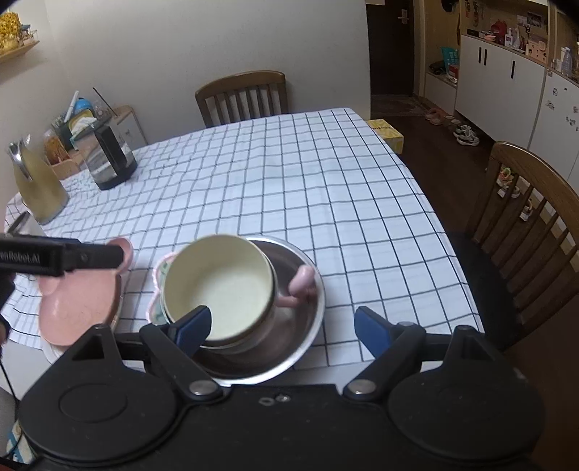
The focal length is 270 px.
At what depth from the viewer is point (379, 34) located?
6.936 ft

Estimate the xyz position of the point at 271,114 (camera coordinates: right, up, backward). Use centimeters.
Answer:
(-7.1, 70.0, -130.8)

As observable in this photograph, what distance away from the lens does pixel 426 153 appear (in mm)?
1847

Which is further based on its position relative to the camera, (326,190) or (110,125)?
(110,125)

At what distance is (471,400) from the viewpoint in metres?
0.043

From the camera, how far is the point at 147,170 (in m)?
0.650

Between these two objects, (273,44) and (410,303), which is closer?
(410,303)

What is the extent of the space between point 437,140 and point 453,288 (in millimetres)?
2256

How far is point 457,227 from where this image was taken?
1.328 meters

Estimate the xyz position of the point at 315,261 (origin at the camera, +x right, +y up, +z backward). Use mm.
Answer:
(43, -20, -378)

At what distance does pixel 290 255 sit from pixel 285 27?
1253 millimetres

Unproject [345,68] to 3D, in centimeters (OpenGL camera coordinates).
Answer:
(31.6, 92.9, -116.1)

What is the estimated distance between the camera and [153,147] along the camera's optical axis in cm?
75.5

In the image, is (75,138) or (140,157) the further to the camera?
(140,157)

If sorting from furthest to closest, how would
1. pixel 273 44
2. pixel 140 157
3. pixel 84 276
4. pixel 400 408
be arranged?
pixel 273 44 > pixel 140 157 > pixel 84 276 > pixel 400 408

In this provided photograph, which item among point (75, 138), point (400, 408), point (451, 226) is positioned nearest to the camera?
point (400, 408)

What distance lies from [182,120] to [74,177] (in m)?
0.737

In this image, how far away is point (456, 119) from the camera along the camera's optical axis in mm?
2012

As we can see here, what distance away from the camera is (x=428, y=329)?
0.282 meters

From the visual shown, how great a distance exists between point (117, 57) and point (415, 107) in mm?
2843

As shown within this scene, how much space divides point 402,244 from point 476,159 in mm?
2106

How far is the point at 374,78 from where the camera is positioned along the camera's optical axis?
252.6 centimetres

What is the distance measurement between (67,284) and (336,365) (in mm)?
465
